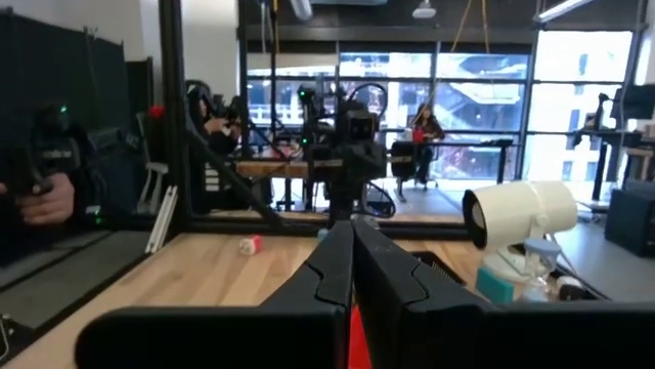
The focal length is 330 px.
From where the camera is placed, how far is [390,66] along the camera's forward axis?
4205 millimetres

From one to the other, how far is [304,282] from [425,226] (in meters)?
0.75

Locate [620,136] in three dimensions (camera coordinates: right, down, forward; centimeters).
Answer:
(281.2, -42.4, 314.4)

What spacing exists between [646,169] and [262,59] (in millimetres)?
3847

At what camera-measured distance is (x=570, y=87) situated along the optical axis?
13.438 feet

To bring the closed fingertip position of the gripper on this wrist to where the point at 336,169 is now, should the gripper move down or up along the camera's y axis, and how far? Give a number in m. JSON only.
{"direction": "up", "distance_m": 0.038}

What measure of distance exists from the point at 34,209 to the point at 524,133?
4.79 m

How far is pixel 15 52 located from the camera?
2228mm

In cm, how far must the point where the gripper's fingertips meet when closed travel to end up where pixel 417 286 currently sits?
4.6

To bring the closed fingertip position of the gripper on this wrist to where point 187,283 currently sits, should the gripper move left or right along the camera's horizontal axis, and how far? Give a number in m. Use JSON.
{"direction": "left", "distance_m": 0.229}

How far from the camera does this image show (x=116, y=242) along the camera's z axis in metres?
0.69

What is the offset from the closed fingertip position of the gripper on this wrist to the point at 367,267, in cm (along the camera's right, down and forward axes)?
(0.0, 0.2, -2.8)

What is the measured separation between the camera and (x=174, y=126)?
0.70 meters

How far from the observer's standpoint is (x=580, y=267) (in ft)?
7.81

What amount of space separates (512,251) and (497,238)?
85mm

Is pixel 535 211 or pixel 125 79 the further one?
pixel 125 79

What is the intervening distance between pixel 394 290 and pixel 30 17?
3376 mm

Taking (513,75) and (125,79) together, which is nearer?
(125,79)

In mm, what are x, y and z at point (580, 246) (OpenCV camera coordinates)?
(2124, 540, 2747)

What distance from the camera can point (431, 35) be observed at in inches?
161.05

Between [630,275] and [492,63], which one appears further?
[492,63]

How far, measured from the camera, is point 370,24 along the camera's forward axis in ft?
13.49

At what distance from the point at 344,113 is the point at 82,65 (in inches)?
122.27

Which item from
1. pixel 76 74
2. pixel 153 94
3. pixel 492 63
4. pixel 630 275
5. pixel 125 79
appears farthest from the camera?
pixel 492 63

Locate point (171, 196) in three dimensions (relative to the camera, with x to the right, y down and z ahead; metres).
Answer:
(-0.332, 0.032, 0.716)

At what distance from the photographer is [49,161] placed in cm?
62.8

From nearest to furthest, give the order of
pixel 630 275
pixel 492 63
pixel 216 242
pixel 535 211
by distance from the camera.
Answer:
pixel 535 211 → pixel 216 242 → pixel 630 275 → pixel 492 63
